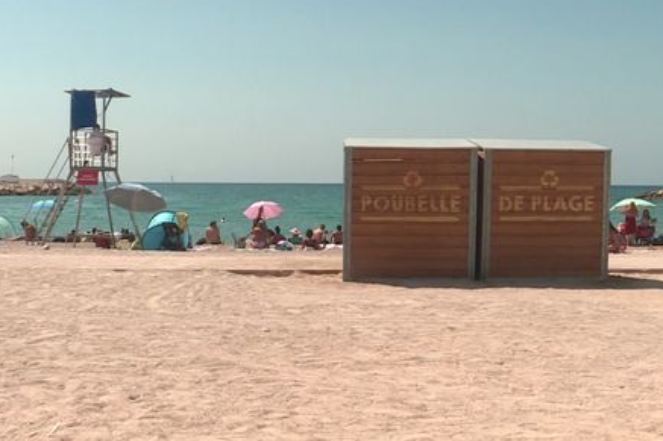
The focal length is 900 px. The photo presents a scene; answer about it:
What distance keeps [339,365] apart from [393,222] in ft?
17.1

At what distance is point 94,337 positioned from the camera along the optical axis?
757 cm

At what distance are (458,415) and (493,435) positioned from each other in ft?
1.48

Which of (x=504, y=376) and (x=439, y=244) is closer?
(x=504, y=376)

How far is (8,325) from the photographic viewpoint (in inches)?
316

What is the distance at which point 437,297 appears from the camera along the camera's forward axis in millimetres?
10184

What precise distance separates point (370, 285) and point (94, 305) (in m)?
3.51

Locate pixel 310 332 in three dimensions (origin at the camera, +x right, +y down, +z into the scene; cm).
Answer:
(-19, 99, 800)

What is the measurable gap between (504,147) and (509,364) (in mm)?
5444

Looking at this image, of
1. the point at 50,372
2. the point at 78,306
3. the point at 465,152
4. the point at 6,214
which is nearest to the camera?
the point at 50,372

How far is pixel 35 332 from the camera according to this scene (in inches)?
303

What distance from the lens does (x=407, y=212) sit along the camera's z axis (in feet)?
38.1

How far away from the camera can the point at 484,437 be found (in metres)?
4.76

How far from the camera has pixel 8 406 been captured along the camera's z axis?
17.5ft

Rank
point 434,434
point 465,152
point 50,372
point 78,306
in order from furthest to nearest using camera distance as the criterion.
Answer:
point 465,152
point 78,306
point 50,372
point 434,434

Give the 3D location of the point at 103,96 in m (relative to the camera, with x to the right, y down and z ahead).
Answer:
(-5.97, -3.27, 23.72)

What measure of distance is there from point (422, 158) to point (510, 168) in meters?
1.16

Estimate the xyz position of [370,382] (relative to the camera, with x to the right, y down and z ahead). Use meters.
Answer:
(0.27, 1.09, 6.08)

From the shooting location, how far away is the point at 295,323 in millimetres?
8478

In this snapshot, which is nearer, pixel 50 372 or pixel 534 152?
pixel 50 372

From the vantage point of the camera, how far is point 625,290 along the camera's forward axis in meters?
11.2

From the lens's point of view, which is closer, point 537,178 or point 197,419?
point 197,419

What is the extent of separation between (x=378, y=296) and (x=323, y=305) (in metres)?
0.95
